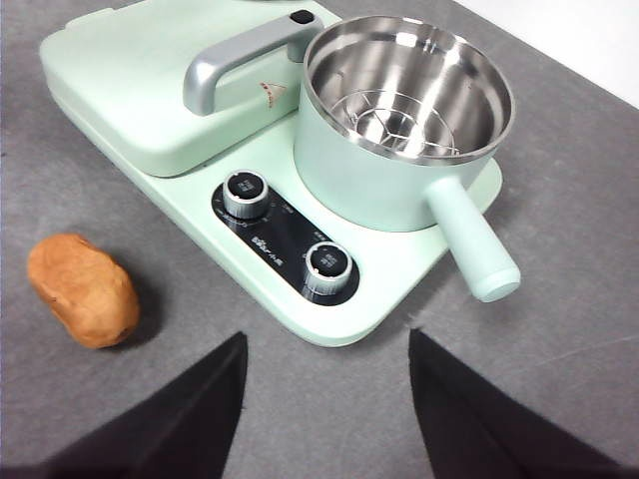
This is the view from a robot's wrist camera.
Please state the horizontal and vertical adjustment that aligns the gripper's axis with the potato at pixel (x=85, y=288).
16.2 cm left / 6.9 cm down
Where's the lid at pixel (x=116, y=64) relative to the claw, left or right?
left
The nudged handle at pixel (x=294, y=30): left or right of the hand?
left
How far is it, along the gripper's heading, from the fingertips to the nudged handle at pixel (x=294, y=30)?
29.5 cm
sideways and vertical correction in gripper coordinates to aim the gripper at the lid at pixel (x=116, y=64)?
17.0 cm left / 7.1 cm up
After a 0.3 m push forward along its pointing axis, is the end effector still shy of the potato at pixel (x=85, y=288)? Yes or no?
no
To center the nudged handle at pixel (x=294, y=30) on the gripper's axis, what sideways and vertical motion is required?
2.7 cm left / 9.6 cm up
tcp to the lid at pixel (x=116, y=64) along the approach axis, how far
28.5 cm
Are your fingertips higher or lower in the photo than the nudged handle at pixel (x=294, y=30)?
lower
